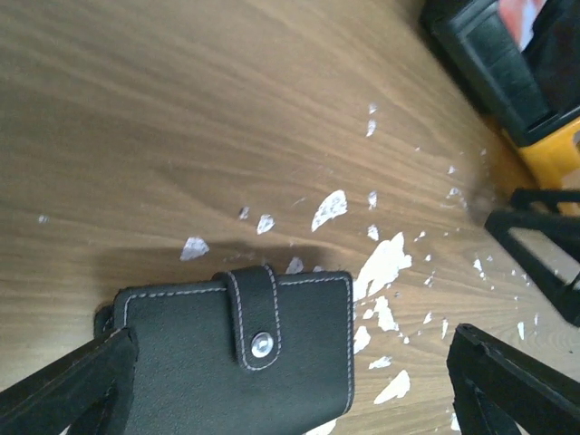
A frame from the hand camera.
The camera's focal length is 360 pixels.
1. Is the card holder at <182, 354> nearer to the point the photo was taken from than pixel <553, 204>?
yep
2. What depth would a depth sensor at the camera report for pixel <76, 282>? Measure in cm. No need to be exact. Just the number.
12
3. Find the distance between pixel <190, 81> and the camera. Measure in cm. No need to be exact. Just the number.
14
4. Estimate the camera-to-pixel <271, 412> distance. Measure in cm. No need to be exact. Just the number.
14
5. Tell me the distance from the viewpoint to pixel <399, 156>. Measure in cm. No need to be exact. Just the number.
21
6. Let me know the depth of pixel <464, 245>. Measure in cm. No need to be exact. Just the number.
26
